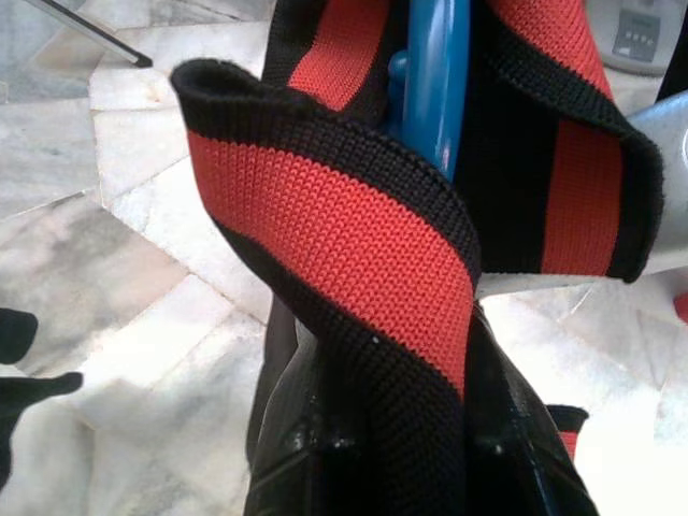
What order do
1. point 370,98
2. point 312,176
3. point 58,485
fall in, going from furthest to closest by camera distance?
point 58,485
point 370,98
point 312,176

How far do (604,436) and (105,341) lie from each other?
948 millimetres

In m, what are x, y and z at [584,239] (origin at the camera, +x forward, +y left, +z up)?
(0.080, -0.044, 0.004)

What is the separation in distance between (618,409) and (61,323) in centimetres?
107.8

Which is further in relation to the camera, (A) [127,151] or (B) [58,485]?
(A) [127,151]

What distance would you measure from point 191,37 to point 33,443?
0.964 meters

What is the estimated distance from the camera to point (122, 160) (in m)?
0.962

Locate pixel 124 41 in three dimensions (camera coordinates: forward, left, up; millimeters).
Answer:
(1079, 565, 549)

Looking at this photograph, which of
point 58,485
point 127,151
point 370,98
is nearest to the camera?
point 370,98

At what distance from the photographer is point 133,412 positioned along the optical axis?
786 mm

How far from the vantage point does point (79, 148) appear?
3.179ft

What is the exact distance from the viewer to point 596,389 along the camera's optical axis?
0.821 meters

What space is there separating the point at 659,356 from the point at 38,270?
1.258 m

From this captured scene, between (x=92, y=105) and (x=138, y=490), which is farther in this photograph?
(x=92, y=105)

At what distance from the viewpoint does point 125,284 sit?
2.844 ft

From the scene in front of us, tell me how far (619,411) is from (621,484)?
12.5 cm

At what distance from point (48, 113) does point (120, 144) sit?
197 mm

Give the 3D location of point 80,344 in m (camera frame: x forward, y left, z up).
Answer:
(0.823, 0.514, -0.164)

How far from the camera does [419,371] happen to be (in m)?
0.055

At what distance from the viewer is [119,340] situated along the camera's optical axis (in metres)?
0.828

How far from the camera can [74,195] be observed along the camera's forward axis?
0.931 m

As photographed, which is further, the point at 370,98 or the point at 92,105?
the point at 92,105

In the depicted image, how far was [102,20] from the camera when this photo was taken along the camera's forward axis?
1.099m
